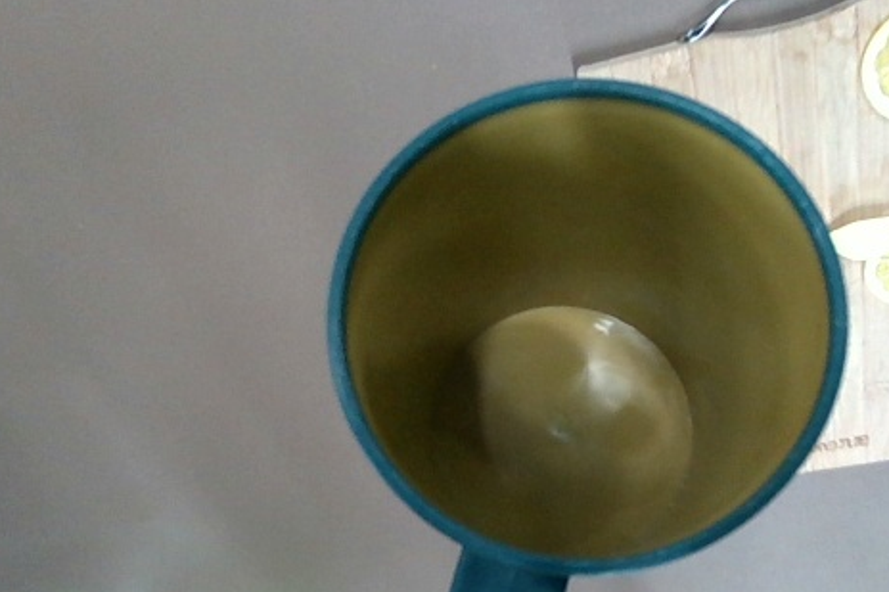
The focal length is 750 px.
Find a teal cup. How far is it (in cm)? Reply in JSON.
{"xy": [589, 297], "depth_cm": 20.4}
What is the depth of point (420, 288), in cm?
16.5
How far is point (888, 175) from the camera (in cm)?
44.9
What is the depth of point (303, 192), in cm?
49.4
